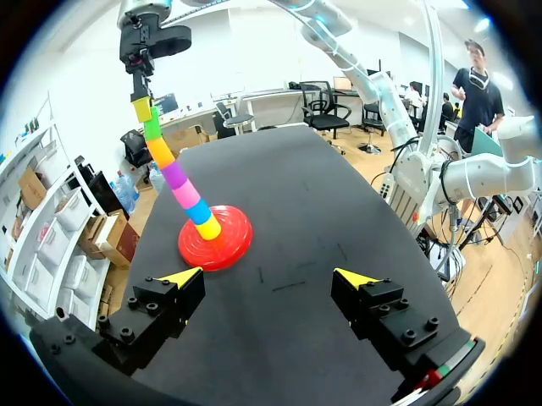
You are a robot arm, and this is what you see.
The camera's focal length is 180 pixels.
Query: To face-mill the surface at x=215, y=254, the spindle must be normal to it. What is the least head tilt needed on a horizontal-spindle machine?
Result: 84 degrees
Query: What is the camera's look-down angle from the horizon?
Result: 39 degrees
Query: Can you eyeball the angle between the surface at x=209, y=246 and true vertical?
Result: 85 degrees
